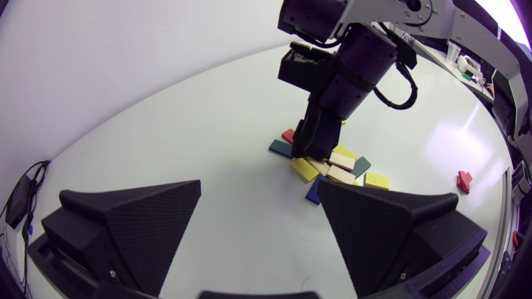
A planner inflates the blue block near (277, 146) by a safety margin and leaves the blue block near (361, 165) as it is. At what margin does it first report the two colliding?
95 mm.
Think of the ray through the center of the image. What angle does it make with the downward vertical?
40 deg.
